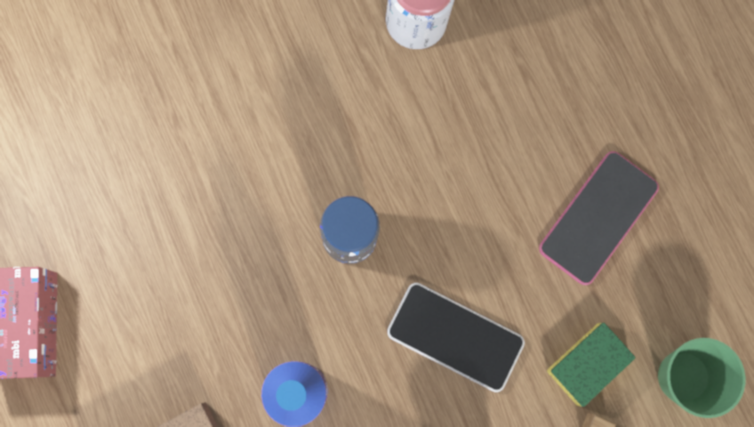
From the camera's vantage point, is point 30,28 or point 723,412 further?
point 30,28

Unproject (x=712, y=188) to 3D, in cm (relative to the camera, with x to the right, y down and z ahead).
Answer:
(41.0, -3.1, 121.4)

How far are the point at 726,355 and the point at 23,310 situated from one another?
2.580ft

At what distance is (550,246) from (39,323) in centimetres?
59.3

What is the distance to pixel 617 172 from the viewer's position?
3.953ft

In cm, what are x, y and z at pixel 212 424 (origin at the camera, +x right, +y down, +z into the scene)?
(-18.5, 23.7, 111.7)

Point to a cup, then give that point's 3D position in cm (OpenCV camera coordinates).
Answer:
(703, 377), at (38.7, 19.4, 117.5)

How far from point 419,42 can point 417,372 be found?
394 millimetres

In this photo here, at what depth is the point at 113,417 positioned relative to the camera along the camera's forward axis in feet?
3.773

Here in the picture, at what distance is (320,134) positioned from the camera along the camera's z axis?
3.965ft

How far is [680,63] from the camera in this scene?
4.058 ft

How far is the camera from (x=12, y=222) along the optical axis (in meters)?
1.180

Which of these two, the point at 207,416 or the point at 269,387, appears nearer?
the point at 269,387

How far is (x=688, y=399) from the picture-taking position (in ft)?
3.840

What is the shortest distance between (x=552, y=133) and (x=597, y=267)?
17.2 cm

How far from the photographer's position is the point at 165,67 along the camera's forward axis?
1.215m

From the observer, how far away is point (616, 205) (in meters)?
1.199
